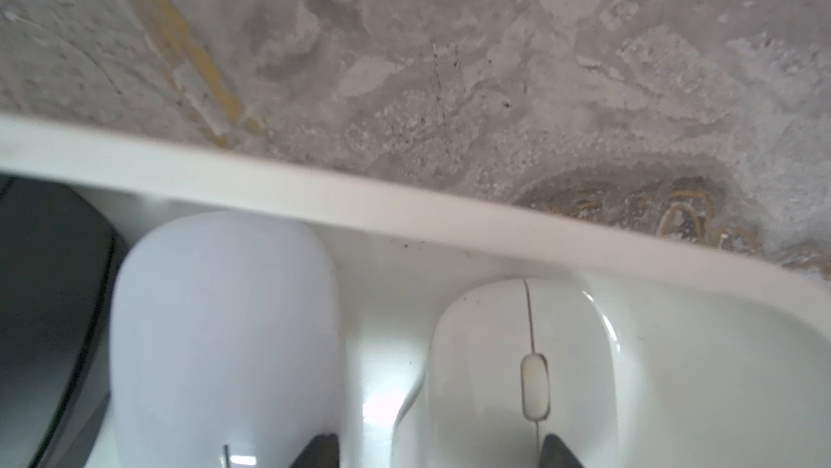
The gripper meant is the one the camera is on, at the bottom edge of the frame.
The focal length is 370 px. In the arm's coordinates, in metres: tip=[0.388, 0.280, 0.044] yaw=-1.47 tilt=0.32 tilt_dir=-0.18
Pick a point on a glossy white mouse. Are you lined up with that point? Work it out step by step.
Glossy white mouse: pixel (475, 364)
Where the gripper would land: (442, 454)
Gap right in the picture: about 0.009 m
Gap up in the picture: about 0.021 m
Picture right, in the arm's axes = (cos(yaw), sin(yaw)) = (cos(-1.47), sin(-1.47)) = (0.101, -0.995)
Picture up, in the arm's axes = (-sin(yaw), cos(yaw)) = (0.995, 0.101)
Move = gap right * picture right + gap up * picture up = 0.009 * (0.101, -0.995) + 0.021 * (0.995, 0.101) = (0.022, -0.007) m
New position = tip + move = (0.388, 0.280) + (0.022, -0.007) = (0.410, 0.273) m
Length of the move = sqrt(0.022^2 + (-0.007)^2) = 0.023 m
Lined up (within 0.02 m)? 0.023 >= 0.02, so no
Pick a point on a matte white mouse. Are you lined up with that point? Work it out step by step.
Matte white mouse: pixel (227, 329)
Where the gripper would land: (442, 454)
Gap right in the picture: about -0.051 m
Gap up in the picture: about 0.031 m
Picture right, in the arm's axes = (cos(yaw), sin(yaw)) = (cos(-1.47), sin(-1.47)) = (0.101, -0.995)
Picture up, in the arm's axes = (-sin(yaw), cos(yaw)) = (0.995, 0.101)
Move = gap right * picture right + gap up * picture up = -0.051 * (0.101, -0.995) + 0.031 * (0.995, 0.101) = (0.026, 0.054) m
New position = tip + move = (0.388, 0.280) + (0.026, 0.054) = (0.414, 0.334) m
Length of the move = sqrt(0.026^2 + 0.054^2) = 0.060 m
Lined up (within 0.02 m)? 0.060 >= 0.02, so no
